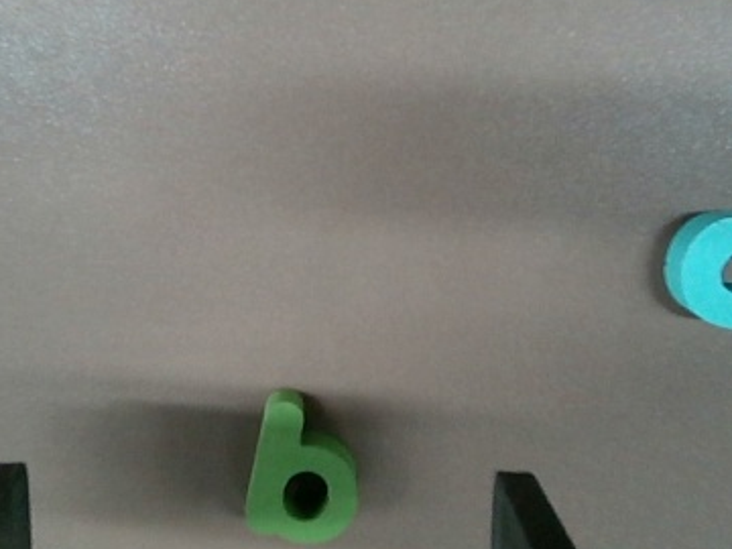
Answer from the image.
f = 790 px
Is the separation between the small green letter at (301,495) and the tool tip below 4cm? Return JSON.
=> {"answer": true}
